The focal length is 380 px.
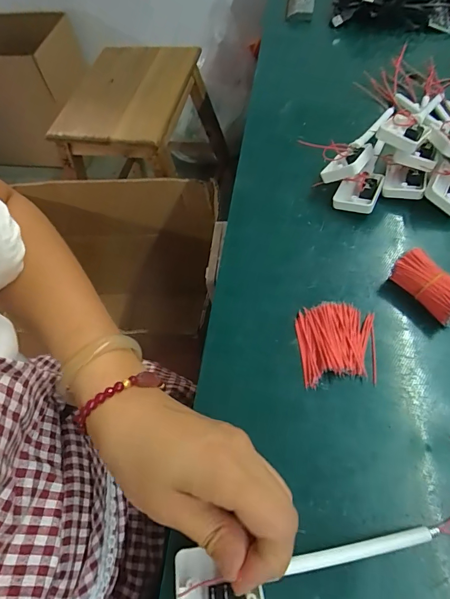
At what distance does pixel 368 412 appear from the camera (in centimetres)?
27.1

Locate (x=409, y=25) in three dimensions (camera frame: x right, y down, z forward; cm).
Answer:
(23.8, -35.4, 48.5)

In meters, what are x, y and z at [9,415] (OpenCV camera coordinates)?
(-0.114, 0.061, 0.198)

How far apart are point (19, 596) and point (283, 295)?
0.264 meters

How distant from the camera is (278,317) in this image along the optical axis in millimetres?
313

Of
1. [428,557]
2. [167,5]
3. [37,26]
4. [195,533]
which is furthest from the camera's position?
[37,26]

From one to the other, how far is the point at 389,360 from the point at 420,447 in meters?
0.064

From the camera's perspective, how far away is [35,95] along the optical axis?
4.069 feet

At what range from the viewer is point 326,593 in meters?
0.221

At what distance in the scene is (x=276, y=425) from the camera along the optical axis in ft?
0.883

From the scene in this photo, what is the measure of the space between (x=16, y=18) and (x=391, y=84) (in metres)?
1.433

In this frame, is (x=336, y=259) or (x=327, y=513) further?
(x=336, y=259)

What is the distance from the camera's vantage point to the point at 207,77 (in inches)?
47.30

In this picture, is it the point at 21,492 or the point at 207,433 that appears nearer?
the point at 207,433

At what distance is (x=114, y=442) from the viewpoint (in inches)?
8.14

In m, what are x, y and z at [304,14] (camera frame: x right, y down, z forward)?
(0.110, -0.395, 0.520)

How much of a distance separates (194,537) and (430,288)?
23.7 cm

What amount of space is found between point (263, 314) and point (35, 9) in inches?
60.11

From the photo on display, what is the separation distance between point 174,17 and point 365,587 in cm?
137.2

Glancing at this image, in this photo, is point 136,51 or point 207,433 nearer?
point 207,433

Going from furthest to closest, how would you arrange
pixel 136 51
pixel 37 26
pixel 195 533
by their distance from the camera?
1. pixel 37 26
2. pixel 136 51
3. pixel 195 533

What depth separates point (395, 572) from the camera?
223mm

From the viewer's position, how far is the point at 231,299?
32.6 centimetres
